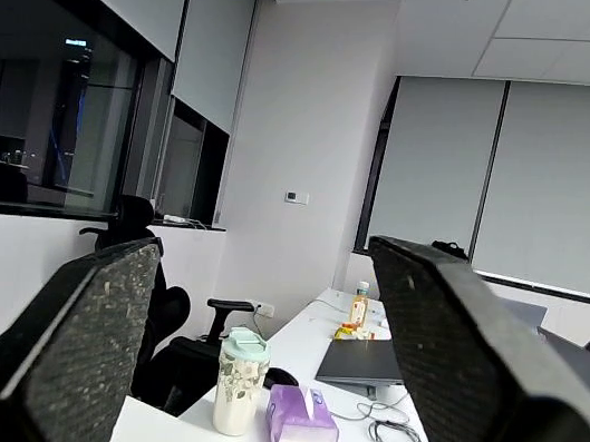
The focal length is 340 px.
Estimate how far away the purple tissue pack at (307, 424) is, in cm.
54.1
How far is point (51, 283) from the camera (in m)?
0.066
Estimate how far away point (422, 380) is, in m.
0.072
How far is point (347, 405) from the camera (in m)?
0.733
